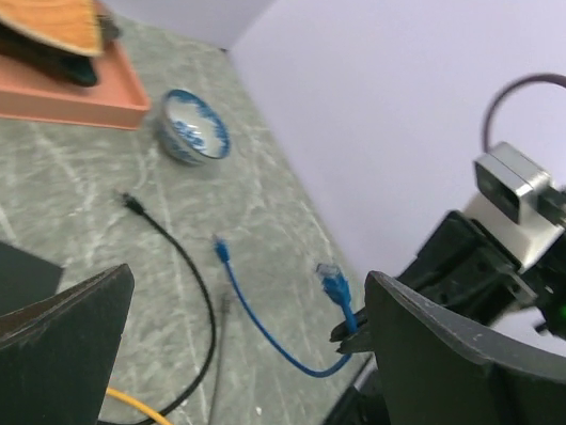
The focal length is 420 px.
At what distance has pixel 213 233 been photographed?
586 mm

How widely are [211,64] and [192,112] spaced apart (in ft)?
0.895

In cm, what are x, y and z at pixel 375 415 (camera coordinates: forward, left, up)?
(59.8, -13.4, -29.5)

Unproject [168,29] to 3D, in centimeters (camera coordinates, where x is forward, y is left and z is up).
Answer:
(79.8, 22.0, 35.0)

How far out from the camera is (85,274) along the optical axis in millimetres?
405

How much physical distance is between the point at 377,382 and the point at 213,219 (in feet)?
1.230

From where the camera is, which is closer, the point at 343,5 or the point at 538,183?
the point at 538,183

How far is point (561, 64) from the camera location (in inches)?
27.20

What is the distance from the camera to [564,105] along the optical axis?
69.6cm

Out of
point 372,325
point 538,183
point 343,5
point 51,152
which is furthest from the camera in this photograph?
point 343,5

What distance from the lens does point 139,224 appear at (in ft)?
1.609

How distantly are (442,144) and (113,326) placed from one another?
765 millimetres

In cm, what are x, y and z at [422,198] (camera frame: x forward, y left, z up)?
(82.3, -26.9, 2.7)

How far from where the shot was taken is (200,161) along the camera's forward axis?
1.916ft

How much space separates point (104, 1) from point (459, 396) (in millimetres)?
767

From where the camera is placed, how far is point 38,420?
0.086 m

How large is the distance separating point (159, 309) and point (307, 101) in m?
0.596

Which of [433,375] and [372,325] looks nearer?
[433,375]

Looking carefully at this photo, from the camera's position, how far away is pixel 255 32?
93.3cm

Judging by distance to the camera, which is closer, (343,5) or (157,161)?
(157,161)

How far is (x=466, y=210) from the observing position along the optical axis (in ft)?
1.034

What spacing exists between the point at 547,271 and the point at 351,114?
1.902ft

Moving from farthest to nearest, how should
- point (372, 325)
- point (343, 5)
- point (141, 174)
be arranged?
point (343, 5) → point (141, 174) → point (372, 325)
